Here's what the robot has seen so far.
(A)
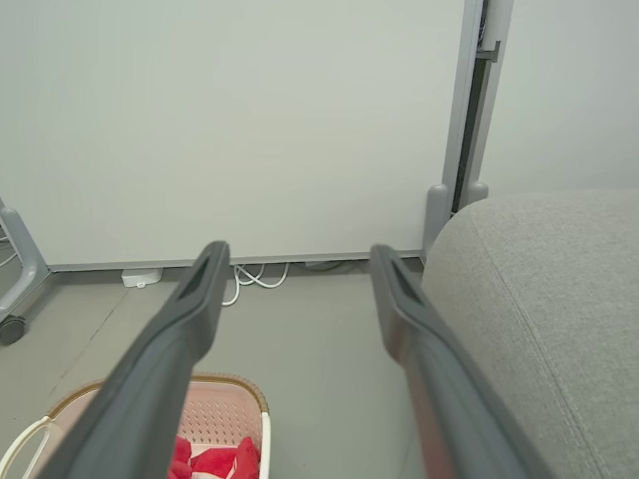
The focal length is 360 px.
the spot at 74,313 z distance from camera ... 80.2cm
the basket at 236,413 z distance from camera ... 49.4cm
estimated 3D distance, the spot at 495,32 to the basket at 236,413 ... 72.1cm
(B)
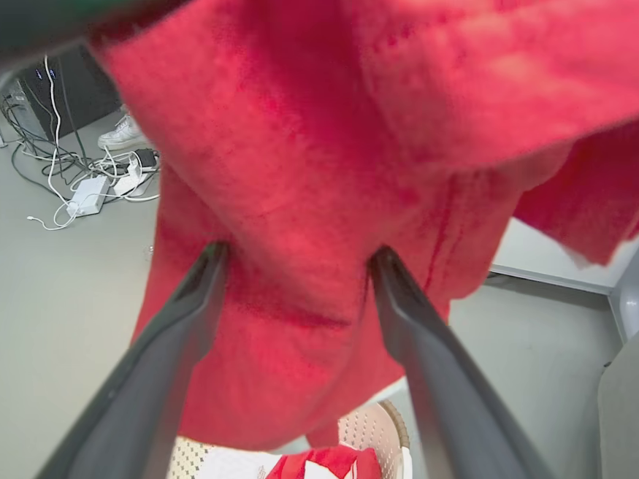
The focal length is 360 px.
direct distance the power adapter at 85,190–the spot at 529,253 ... 128.7cm
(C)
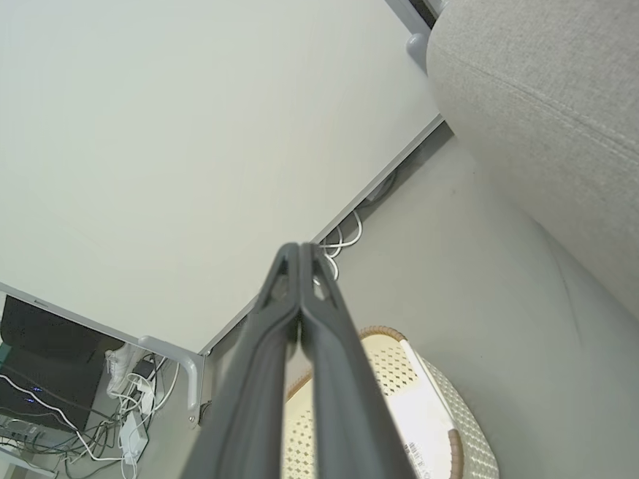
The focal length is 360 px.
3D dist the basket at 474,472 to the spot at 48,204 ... 82.8cm
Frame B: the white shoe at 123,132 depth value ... 142.4cm
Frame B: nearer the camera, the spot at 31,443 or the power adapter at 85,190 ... the spot at 31,443
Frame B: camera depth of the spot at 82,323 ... 74.7cm
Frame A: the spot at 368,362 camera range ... 66.9cm
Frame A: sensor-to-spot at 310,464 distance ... 52.1cm
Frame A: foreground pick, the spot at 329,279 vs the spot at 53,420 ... the spot at 53,420
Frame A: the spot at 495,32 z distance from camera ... 58.7cm
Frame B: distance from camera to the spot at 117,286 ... 82.9cm
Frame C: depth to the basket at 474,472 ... 35.7cm
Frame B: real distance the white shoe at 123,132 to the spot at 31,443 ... 122.0cm
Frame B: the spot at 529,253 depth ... 67.5cm
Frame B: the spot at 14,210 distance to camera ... 114.2cm
